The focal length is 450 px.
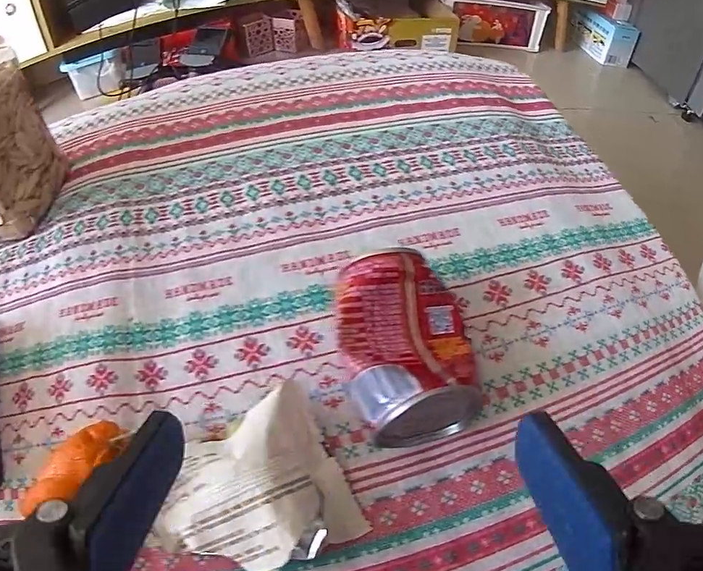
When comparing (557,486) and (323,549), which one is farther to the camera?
(323,549)

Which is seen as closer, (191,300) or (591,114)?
(191,300)

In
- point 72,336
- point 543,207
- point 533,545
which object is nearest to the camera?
point 533,545

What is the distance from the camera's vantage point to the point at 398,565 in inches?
6.55

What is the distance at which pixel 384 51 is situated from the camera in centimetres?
40.6

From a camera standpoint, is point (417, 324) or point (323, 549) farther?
point (417, 324)

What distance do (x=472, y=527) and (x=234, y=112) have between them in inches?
13.31

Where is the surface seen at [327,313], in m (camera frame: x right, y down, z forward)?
(-0.013, 0.015, 0.240)

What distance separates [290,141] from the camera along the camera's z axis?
0.32 m

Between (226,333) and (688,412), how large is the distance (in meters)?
0.28

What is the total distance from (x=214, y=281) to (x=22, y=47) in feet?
3.26

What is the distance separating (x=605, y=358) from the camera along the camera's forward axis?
22.4 cm

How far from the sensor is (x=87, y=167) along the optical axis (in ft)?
0.99

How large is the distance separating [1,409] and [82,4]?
0.97 m

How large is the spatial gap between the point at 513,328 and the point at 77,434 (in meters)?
0.23

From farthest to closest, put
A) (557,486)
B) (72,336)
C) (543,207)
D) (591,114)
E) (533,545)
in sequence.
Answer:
(591,114) > (543,207) > (72,336) > (533,545) > (557,486)

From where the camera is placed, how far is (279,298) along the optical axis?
0.804 ft

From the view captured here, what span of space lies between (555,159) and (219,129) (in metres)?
0.27

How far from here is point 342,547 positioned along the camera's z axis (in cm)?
17.1

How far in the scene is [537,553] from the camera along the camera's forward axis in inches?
6.53

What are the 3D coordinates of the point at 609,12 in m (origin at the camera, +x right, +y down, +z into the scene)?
(0.818, -0.870, 1.039)

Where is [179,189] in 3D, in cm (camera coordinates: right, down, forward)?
(-12.1, -6.8, 29.2)

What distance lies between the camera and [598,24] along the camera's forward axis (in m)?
1.09
